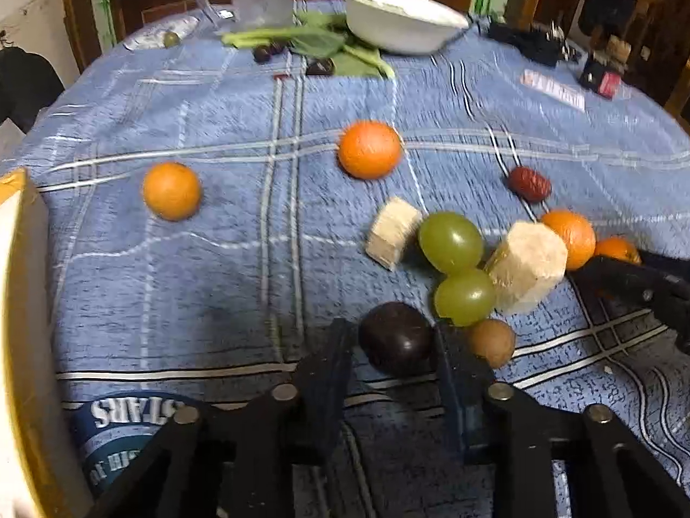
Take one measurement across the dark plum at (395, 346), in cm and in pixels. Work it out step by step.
Real size ≈ 2.8 cm
Opposite edges: (395, 300), (396, 377)
Size in the image = √((396 − 395)² + (377 − 300)²) = 77 px
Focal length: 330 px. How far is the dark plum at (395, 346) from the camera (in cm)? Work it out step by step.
Depth = focal length × real size ÷ size in the image = 330 × 2.8 ÷ 77 = 12.0 cm
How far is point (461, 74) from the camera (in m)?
0.306
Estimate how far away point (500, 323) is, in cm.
12.5
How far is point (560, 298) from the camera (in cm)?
15.4
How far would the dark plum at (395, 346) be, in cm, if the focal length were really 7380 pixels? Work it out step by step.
Depth = focal length × real size ÷ size in the image = 7380 × 2.8 ÷ 77 = 268.4 cm
